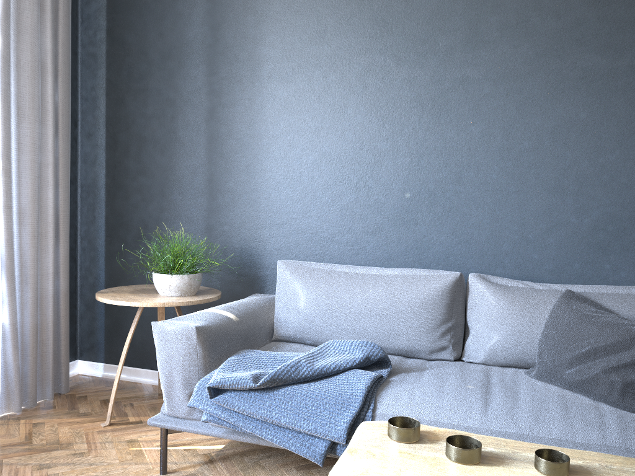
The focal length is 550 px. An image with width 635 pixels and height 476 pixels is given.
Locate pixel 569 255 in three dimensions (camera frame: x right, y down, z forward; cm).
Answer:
(114, 4, 249)

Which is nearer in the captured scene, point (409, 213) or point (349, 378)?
point (349, 378)

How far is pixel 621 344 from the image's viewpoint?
183 centimetres

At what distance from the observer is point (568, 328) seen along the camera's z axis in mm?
1998

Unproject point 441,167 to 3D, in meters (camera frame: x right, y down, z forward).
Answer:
(0.60, -0.38, 2.64)

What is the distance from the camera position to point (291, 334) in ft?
8.20

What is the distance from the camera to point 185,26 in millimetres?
3013

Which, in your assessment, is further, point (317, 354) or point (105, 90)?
point (105, 90)

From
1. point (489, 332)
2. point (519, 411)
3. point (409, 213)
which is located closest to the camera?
point (519, 411)

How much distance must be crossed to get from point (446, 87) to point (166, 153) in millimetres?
1557

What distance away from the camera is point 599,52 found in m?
2.40

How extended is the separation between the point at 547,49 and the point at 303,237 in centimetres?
144

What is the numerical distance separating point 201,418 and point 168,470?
0.28 metres

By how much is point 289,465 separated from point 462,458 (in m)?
1.30

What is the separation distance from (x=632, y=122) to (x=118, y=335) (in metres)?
2.90

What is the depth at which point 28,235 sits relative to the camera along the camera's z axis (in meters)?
2.70

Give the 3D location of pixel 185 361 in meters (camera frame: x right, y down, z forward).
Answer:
(-0.50, 0.43, 2.08)

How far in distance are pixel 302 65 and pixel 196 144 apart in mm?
726

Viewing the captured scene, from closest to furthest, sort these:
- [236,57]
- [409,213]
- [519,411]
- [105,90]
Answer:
[519,411], [409,213], [236,57], [105,90]

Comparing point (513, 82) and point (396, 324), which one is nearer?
point (396, 324)

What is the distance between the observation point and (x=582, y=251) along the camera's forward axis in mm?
2468

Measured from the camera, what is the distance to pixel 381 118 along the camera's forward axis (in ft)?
8.90

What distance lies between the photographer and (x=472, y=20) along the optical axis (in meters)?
2.56
